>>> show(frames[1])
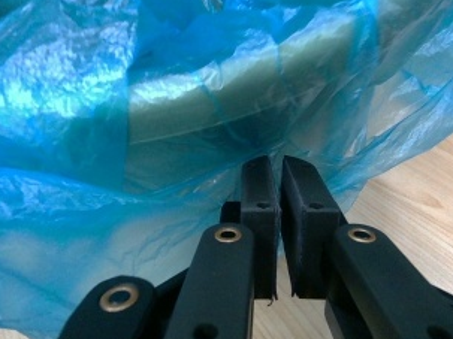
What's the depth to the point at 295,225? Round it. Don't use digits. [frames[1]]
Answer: Eight centimetres.
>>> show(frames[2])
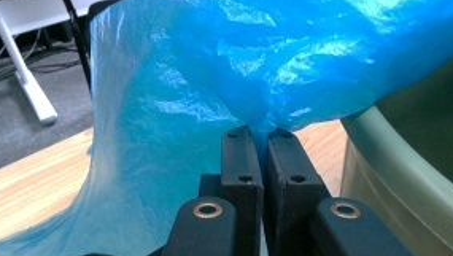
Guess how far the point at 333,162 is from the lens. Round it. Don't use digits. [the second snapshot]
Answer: Thirty-seven centimetres.
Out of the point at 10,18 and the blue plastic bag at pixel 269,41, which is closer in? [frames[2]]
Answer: The blue plastic bag at pixel 269,41.
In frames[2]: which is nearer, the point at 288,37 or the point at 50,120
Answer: The point at 288,37.
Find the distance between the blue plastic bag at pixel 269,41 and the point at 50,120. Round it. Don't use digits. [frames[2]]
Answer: One hundred fifty-two centimetres.
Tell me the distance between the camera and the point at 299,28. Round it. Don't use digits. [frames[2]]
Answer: Ten centimetres.
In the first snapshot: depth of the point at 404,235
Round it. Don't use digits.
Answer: Twenty-four centimetres.
